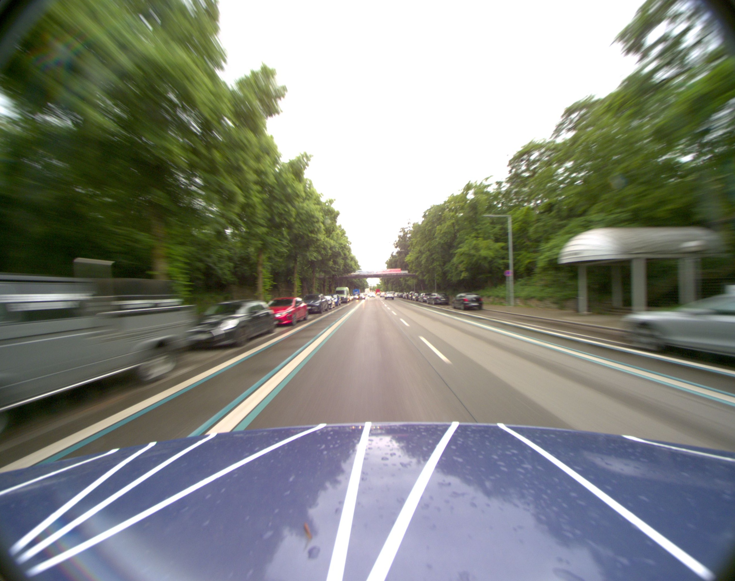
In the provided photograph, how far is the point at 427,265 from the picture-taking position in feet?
115

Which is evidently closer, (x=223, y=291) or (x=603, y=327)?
(x=603, y=327)

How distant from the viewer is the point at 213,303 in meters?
20.1

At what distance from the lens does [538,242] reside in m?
25.5

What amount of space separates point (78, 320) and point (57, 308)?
11.4 inches

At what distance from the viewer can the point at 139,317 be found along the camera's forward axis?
180 inches

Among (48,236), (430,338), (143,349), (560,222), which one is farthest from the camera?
(560,222)

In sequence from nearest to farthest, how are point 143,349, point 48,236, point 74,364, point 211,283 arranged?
1. point 74,364
2. point 143,349
3. point 48,236
4. point 211,283

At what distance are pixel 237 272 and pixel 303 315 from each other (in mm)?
14859

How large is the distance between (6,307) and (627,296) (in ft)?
73.6

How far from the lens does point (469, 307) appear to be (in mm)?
21263

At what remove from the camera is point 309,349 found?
7.75m

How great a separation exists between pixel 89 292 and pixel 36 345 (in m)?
1.02

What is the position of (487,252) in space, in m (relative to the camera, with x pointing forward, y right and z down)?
(25.99, 11.89, -4.15)

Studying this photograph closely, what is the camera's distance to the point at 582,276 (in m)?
15.7

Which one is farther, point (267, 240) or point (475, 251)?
point (475, 251)

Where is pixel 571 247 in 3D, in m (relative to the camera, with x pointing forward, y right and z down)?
(13.01, 10.23, -2.29)

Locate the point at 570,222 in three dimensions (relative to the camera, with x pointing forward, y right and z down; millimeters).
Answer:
(20282, 15826, -5523)

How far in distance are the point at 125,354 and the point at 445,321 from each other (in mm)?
13048

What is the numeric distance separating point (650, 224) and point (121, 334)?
90.1 feet

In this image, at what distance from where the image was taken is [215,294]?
22013 mm

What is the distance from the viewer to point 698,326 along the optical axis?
18.0 feet

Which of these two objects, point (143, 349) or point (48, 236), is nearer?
point (143, 349)
